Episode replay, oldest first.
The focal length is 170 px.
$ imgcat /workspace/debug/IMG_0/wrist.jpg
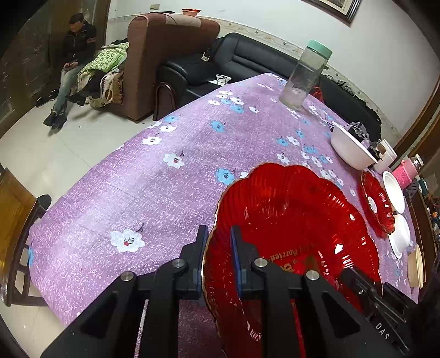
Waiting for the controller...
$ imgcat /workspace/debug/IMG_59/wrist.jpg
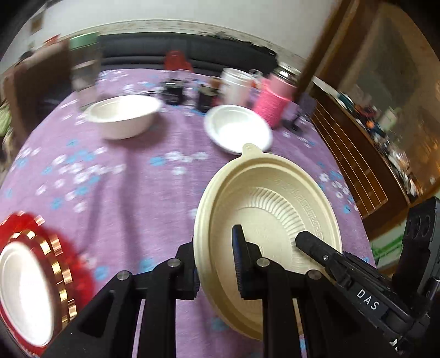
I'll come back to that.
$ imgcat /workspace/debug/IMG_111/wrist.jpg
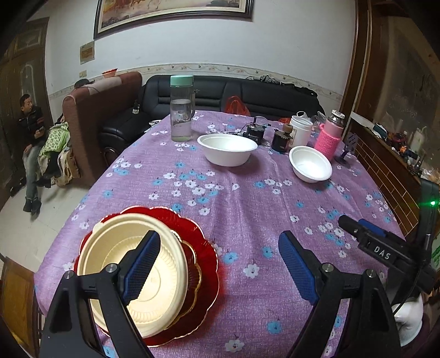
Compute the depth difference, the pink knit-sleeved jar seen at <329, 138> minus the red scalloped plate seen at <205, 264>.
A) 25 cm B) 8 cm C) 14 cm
A
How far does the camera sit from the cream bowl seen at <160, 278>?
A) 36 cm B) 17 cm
B
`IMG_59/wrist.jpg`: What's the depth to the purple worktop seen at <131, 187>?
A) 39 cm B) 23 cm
B
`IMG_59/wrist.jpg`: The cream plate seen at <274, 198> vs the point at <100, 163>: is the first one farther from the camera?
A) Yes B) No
B
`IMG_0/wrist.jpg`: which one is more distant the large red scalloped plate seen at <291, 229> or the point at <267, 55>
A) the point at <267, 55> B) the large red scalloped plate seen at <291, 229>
A
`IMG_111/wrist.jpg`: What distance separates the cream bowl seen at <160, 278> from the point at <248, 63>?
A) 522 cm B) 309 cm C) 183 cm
C
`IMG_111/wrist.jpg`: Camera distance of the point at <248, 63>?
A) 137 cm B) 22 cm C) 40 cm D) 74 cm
A
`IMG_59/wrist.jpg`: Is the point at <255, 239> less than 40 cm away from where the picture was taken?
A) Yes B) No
A
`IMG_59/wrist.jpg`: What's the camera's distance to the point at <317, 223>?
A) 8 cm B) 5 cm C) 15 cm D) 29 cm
C
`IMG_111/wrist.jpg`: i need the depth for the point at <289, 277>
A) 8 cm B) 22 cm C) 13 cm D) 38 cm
B
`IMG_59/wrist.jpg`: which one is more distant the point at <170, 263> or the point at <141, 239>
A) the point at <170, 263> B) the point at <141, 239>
B
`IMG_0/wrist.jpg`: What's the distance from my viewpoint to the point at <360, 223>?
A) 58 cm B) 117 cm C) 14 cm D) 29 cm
C
